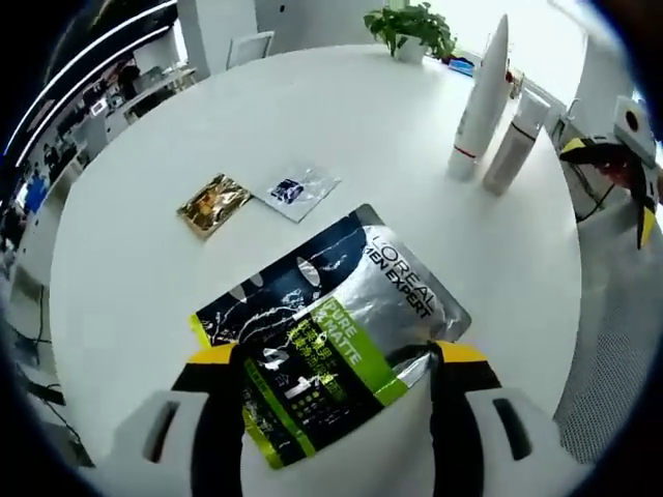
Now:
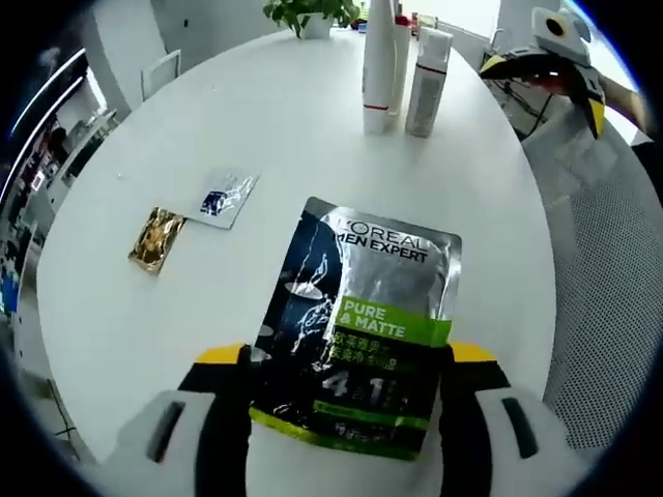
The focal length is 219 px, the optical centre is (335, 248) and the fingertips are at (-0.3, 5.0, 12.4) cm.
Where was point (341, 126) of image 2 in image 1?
[422, 158]
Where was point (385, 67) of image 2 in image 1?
[485, 118]
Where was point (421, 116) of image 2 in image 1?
[501, 174]
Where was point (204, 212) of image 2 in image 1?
[274, 197]
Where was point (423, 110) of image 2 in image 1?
[505, 169]
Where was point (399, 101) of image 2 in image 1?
[484, 152]
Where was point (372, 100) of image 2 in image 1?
[465, 145]
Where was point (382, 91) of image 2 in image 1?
[476, 140]
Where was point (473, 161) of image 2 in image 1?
[533, 232]
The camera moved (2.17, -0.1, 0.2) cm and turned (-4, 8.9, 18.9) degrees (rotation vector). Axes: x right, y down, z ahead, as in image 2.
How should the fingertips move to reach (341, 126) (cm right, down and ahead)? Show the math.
Same point in image 1: (422, 158)
Lens distortion: too large to triangulate
Estimated depth ≈ 21.5 cm
Right of the camera ≈ 0.6 cm
Down from the camera ≈ -13.3 cm
From the fingertips = (right, down, depth) - fingertips = (0.6, -13.3, 21.5) - (-0.3, 5.0, 12.4) = (0.9, -18.3, 9.1) cm
Between the fingers? no
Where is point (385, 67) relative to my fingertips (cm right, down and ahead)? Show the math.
Same point in image 1: (485, 118)
Lens distortion: too large to triangulate
Estimated depth ≈ 13.8 cm
Right of the camera ≈ 4.3 cm
Down from the camera ≈ -15.6 cm
From the fingertips = (right, down, depth) - fingertips = (4.3, -15.6, 13.8) - (-0.3, 5.0, 12.4) = (4.6, -20.6, 1.4) cm
Between the fingers? no
